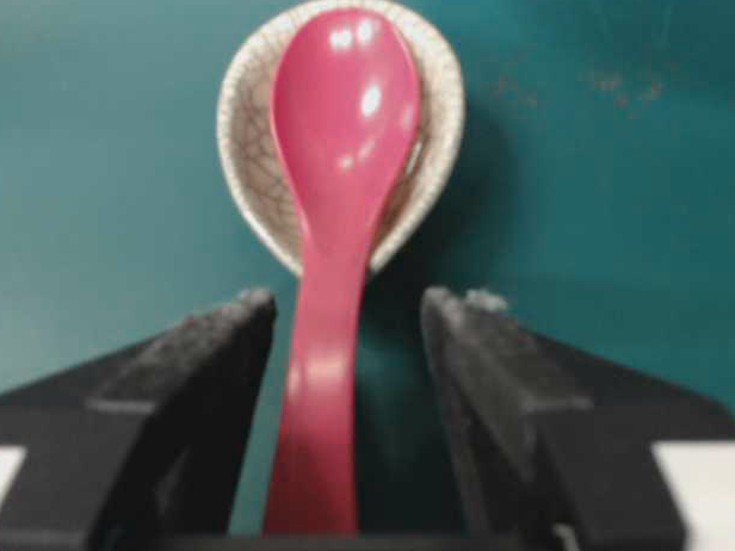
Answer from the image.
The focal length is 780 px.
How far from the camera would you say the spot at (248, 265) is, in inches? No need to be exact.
About 8in.

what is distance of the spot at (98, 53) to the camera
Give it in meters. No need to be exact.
The spot at (98, 53) sits about 0.25m away.

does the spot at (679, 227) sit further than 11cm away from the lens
Yes.

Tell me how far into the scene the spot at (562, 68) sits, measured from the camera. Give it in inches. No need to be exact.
It's 9in away.

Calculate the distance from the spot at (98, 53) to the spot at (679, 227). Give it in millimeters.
Straight line: 186mm.

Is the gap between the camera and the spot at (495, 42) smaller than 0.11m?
No.

